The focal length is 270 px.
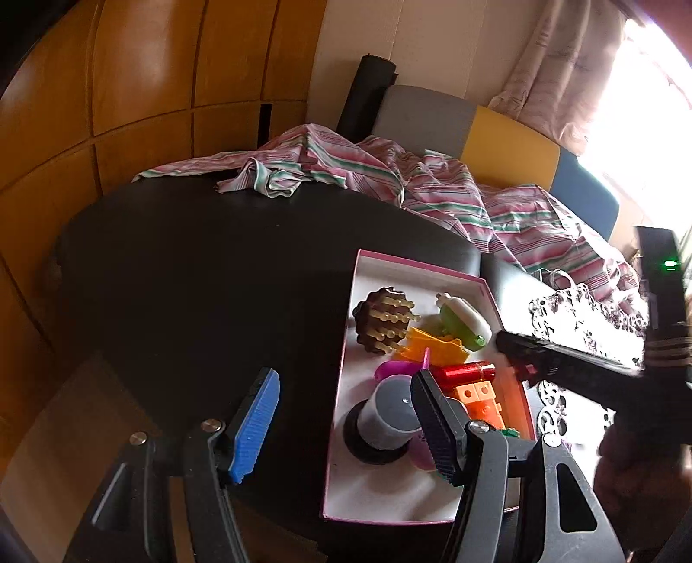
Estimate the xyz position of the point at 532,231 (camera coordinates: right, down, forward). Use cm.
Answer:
(55.1, -20.7, 61.0)

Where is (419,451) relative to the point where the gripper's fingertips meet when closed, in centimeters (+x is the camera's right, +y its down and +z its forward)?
(5.5, 7.3, 3.6)

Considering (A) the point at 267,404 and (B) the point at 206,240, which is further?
(B) the point at 206,240

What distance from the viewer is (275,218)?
432 millimetres

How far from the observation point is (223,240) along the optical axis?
1.204 ft

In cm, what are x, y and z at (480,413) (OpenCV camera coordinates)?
(12.5, 10.1, 20.4)

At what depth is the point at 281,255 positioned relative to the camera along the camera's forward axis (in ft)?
1.189

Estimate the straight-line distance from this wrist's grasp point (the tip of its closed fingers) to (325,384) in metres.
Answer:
0.114

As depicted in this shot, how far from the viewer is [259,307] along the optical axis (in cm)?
28.9

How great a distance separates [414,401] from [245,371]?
0.565 ft

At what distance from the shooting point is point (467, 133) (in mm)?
781

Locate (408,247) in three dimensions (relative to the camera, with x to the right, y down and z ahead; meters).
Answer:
(0.111, -0.096, 0.441)

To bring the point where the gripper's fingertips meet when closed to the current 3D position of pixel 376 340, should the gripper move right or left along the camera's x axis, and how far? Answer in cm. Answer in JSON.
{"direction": "right", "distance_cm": 3.1}

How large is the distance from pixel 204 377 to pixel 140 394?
0.071 m

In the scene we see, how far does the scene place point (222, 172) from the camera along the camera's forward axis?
57.6 cm

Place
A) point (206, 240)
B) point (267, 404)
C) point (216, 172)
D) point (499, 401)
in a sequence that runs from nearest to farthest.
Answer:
point (267, 404) < point (499, 401) < point (206, 240) < point (216, 172)

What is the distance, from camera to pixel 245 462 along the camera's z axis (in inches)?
2.77

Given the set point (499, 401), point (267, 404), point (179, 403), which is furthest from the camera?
point (499, 401)

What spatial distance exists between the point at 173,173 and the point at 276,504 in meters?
0.754

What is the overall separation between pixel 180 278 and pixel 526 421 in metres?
0.428

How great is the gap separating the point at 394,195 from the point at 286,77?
0.972 m

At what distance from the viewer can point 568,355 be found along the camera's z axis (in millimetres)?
97

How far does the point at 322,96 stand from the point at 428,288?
1.371m

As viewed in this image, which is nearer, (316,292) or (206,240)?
(316,292)

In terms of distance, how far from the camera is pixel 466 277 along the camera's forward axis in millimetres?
342

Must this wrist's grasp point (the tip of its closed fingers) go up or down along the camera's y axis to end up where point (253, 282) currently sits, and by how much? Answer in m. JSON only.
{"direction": "up", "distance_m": 0.060}

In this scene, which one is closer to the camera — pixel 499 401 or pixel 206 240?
pixel 499 401
